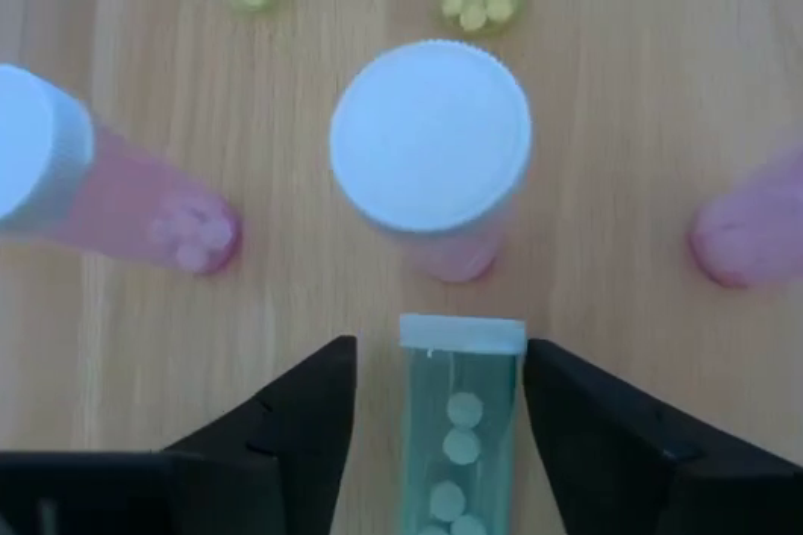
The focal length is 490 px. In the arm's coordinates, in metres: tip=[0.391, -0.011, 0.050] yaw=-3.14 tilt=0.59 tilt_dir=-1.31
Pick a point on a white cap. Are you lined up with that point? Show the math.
White cap: at (432, 122)
Going straight down, the gripper lands at: (443, 362)
Gap right in the picture ≈ 0.003 m
Gap up in the picture ≈ 0.028 m
Picture right, in the arm's axes = (cos(yaw), sin(yaw)) = (cos(-3.14), sin(-3.14)) = (-1.000, -0.002)
Picture up, in the arm's axes = (-sin(yaw), cos(yaw)) = (0.002, -1.000)
Move = gap right × picture right + gap up × picture up = 0.003 × (-1.000, -0.002) + 0.028 × (0.002, -1.000) = (-0.003, -0.028) m
Goal = tip + move = (0.391, -0.011) + (-0.003, -0.028) = (0.388, -0.039) m
Distance to move = √((-0.003)² + (-0.028)²) = 0.028 m
Lined up (within 0.02 m)? 0.028 ≥ 0.02, so no
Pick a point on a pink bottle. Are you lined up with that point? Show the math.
Pink bottle: at (24, 173)
Going straight down, the gripper lands at: (443, 362)
Gap right in the picture ≈ -0.058 m
Gap up in the picture ≈ 0.026 m
Picture right, in the arm's axes = (cos(yaw), sin(yaw)) = (cos(-3.14), sin(-3.14)) = (-1.000, -0.002)
Picture up, in the arm's axes = (-sin(yaw), cos(yaw)) = (0.002, -1.000)
Move = gap right × picture right + gap up × picture up = -0.058 × (-1.000, -0.002) + 0.026 × (0.002, -1.000) = (0.058, -0.026) m
Goal = tip + move = (0.391, -0.011) + (0.058, -0.026) = (0.449, -0.037) m
Distance to move = √(0.058² + (-0.026)²) = 0.064 m
Lined up (within 0.02 m)? 0.064 ≥ 0.02, so no
